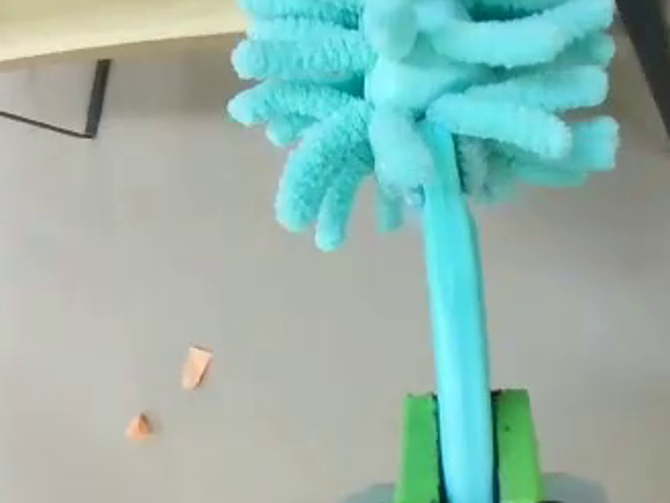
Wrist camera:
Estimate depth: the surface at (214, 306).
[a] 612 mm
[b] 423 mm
b
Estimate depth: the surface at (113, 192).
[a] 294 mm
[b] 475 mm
b
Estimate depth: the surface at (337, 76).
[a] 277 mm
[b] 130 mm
b
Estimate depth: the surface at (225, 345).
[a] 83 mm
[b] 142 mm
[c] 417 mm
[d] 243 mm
c
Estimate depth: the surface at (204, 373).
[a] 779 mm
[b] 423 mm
b
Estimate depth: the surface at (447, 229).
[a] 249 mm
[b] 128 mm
b
